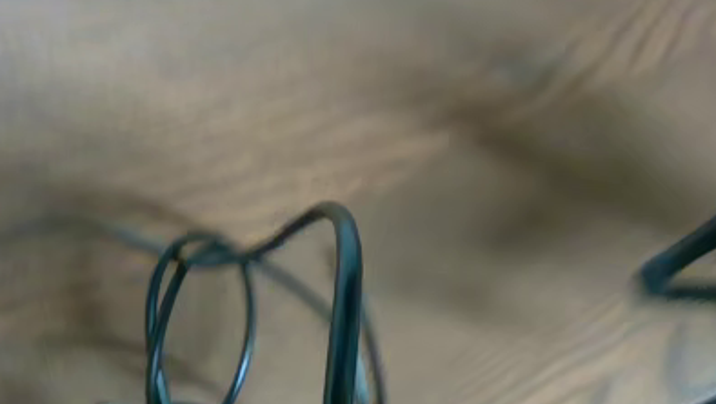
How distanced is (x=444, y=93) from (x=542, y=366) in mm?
206

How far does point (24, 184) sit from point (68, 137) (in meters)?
0.038

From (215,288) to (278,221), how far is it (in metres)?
0.058

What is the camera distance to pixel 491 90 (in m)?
0.464

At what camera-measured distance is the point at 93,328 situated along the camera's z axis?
11.77 inches

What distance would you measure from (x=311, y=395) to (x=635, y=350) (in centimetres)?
22.4

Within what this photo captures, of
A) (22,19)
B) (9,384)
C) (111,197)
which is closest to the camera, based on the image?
(9,384)

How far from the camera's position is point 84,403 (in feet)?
0.922

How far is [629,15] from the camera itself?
0.561 meters

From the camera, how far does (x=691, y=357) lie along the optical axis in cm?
40.4

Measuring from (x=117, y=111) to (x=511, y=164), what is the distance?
0.270 meters

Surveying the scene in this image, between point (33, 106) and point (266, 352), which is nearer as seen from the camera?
point (266, 352)

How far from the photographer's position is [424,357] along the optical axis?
346 millimetres

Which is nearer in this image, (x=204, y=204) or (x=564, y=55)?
(x=204, y=204)

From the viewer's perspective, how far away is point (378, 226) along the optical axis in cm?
37.8

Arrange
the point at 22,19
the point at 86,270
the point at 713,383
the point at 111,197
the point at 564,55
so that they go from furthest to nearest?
the point at 564,55 > the point at 713,383 > the point at 22,19 > the point at 111,197 > the point at 86,270

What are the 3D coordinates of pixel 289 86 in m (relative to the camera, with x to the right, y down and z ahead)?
(-0.047, -0.078, 0.409)

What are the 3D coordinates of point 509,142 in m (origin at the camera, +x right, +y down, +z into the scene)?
(0.111, -0.043, 0.444)

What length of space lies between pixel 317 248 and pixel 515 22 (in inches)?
11.01

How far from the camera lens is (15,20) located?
0.370m

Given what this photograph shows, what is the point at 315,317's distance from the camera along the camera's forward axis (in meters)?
0.337

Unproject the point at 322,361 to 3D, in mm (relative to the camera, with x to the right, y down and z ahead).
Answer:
(-20, 90, 327)

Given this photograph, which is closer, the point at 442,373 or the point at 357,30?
the point at 442,373
